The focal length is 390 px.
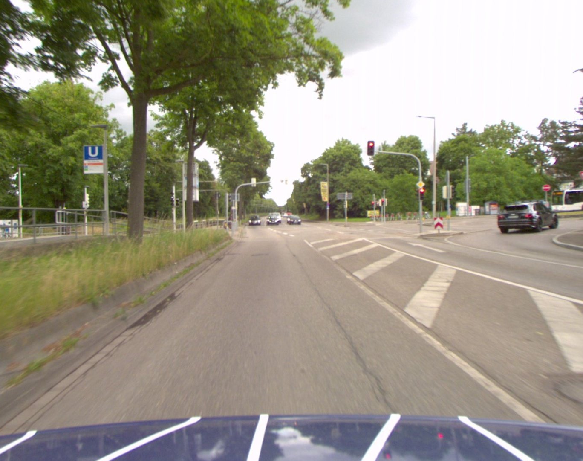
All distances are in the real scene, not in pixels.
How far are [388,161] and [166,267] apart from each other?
72324 mm

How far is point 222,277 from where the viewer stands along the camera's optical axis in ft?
35.5

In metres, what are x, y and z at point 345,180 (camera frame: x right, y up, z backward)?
(9.90, 9.56, -74.10)

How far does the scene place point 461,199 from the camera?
217 ft

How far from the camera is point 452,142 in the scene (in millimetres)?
79053

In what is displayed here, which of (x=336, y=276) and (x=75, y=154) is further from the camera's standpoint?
(x=75, y=154)

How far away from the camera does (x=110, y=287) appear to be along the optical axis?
20.7 feet

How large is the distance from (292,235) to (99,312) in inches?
936

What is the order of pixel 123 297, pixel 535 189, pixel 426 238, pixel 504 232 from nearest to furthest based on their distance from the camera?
pixel 123 297 < pixel 426 238 < pixel 504 232 < pixel 535 189

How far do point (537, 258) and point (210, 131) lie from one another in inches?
558

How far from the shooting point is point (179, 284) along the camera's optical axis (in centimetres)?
907

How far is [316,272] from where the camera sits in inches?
423

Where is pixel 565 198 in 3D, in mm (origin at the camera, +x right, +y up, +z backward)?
(35180, 4193, -52772)

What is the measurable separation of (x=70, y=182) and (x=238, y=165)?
22.1 metres

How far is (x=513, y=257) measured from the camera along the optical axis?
43.2ft

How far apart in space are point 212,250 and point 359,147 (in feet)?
221

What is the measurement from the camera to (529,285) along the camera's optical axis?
8.67 metres

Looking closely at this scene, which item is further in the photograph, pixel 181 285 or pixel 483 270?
pixel 483 270

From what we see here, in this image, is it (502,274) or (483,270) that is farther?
(483,270)

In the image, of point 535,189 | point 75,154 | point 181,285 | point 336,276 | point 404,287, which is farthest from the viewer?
point 535,189

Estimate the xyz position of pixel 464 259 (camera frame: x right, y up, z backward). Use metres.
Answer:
(5.53, -0.93, -13.02)

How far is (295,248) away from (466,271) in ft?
29.8

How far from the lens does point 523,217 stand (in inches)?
866
